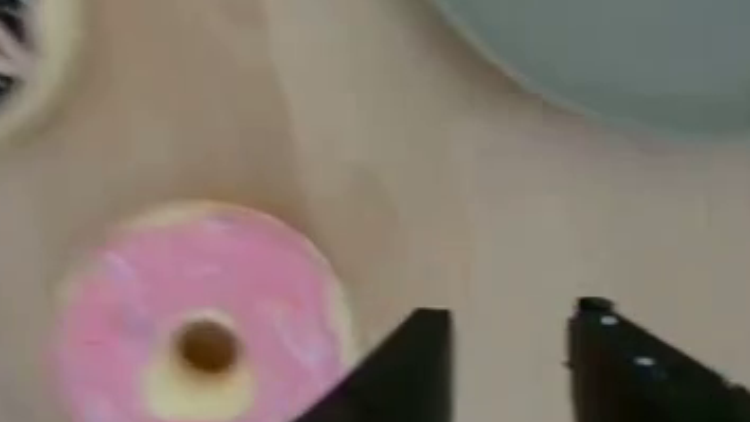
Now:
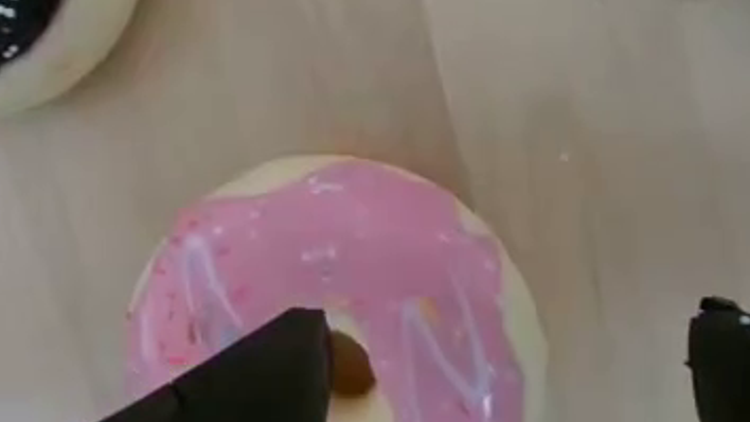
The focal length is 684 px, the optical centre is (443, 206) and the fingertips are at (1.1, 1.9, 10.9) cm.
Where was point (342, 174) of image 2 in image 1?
[225, 218]
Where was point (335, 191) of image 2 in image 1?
[221, 227]
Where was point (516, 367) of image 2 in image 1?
[338, 348]
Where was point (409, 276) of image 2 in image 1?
[273, 288]
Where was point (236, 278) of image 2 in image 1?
[147, 285]
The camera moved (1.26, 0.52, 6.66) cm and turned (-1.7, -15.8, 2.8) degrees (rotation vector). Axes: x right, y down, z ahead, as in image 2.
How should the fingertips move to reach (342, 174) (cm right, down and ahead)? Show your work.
Same point in image 1: (225, 218)
Lens distortion: small
Corrected for the turn = (225, 218) rotated by (1.7, 15.8, -2.8) degrees = (421, 203)
Shift in x = 421 - 342 = 79 px
Pixels from centre = 421 - 443 = -22 px
Depth = (focal length · move right - pixels from centre · move ahead) / shift = (684 · 1.26 - (-22) · 6.66) / 79 = (861.84 - (-146.52)) / 79 = 1008.36 / 79 = 12.8 cm
Right of the camera = (x - centre x) · depth / focal length = (342 - 443) · 12.8 / 684 = -1.9 cm
Down from the camera = (y - centre y) · depth / focal length = (174 - 206) · 12.8 / 684 = -0.6 cm
Offset = (right, down, depth) - fingertips = (-1.9, -0.6, 12.8) - (1.1, 1.9, 10.9) = (-3.0, -2.5, 1.9) cm
If I closed now, would that point be between the fingertips? no
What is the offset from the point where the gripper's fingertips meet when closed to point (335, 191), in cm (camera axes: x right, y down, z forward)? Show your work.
Same point in image 1: (221, 227)
Lens distortion: small
Corrected for the turn = (221, 227) rotated by (1.7, 15.8, -2.8) degrees = (418, 212)
Shift in x = 418 - 335 = 83 px
Pixels from centre = 418 - 443 = -25 px
Depth = (focal length · move right - pixels from centre · move ahead) / shift = (684 · 1.26 - (-25) · 6.66) / 83 = (861.84 - (-166.5)) / 83 = 1028.34 / 83 = 12.4 cm
Right of the camera = (x - centre x) · depth / focal length = (335 - 443) · 12.4 / 684 = -2.0 cm
Down from the camera = (y - centre y) · depth / focal length = (191 - 206) · 12.4 / 684 = -0.3 cm
Offset = (right, down, depth) - fingertips = (-2.0, -0.3, 12.4) - (1.1, 1.9, 10.9) = (-3.1, -2.2, 1.5) cm
If I closed now, would that point be between the fingertips? no
